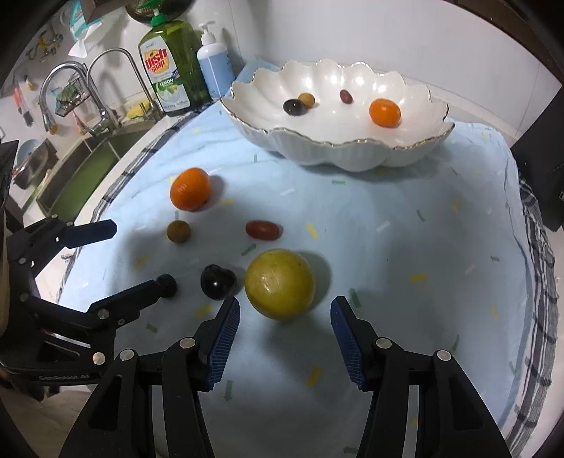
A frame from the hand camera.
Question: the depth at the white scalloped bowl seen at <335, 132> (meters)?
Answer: about 0.247 m

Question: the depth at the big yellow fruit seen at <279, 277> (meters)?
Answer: about 0.124 m

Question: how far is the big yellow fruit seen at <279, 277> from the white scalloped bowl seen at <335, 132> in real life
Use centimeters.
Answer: about 21.3 cm

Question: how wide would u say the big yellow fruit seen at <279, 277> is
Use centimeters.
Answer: about 4.3 cm

